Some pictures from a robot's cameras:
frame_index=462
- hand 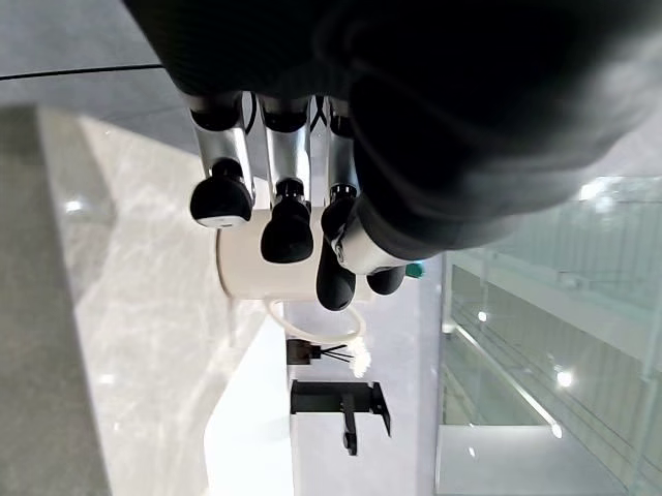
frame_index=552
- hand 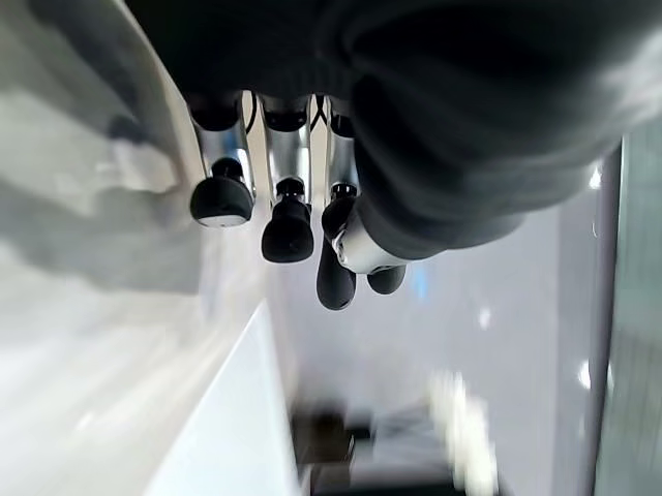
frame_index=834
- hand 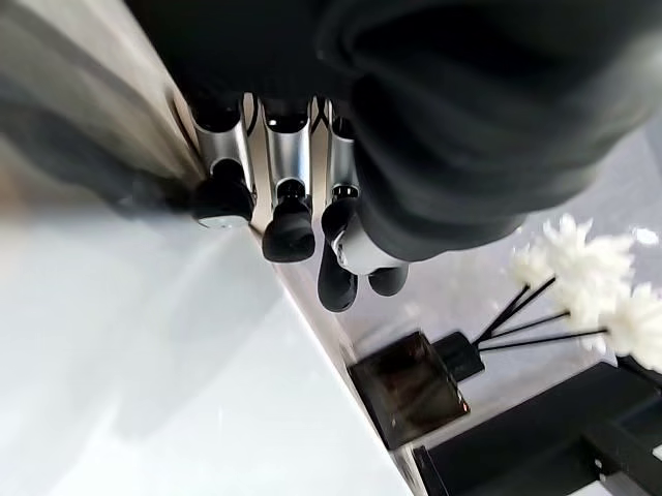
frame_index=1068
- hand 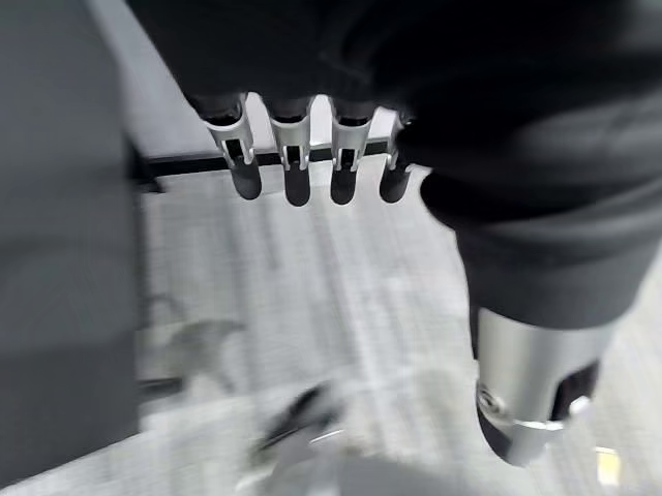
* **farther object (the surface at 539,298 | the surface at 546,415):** surface at 546,415
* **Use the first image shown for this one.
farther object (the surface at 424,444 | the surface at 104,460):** surface at 424,444
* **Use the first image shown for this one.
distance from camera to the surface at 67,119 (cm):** 12
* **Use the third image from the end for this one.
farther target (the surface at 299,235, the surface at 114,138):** surface at 299,235
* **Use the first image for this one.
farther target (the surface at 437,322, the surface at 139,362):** surface at 437,322
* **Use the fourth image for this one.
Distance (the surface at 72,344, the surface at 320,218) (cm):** 53
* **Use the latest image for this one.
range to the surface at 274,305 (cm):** 63
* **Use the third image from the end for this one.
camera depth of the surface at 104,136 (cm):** 9
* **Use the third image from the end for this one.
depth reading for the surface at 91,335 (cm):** 8
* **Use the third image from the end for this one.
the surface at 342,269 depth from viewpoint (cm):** 13
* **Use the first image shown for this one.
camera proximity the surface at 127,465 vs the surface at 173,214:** surface at 127,465
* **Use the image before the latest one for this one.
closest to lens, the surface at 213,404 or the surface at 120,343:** surface at 120,343
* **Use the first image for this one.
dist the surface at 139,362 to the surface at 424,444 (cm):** 75
